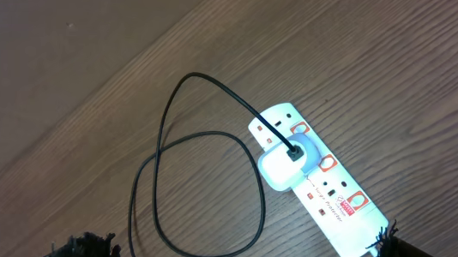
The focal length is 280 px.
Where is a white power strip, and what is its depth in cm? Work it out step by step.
Location: (344, 212)
Edges: (298, 198), (343, 166)
Apparent size = √((343 - 298)² + (198 - 166)²) = 55 px
Physical size ≈ 6.4 cm
Distance from the camera = focal length · physical size / apparent size = 280 · 6.4 / 55 = 32.6 cm
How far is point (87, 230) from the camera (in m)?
0.46
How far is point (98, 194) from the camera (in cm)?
46.5
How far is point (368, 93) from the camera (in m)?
0.35
